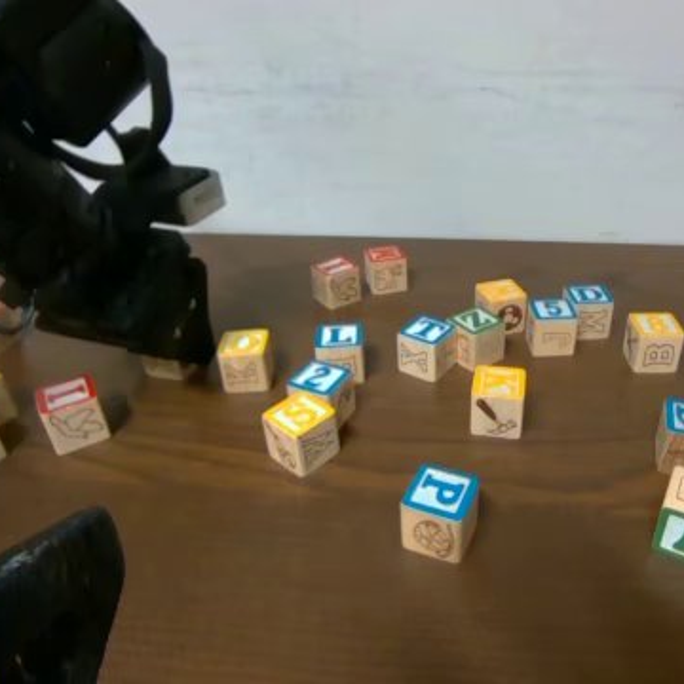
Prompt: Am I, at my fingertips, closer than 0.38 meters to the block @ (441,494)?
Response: Yes.

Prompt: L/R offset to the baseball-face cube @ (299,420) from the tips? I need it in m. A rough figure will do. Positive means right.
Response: -0.07

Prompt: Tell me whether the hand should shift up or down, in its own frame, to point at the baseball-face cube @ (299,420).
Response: down

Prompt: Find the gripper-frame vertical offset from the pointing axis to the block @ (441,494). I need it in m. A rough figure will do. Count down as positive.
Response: 0.11

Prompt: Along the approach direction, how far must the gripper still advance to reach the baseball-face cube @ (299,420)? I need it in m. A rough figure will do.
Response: 0.21

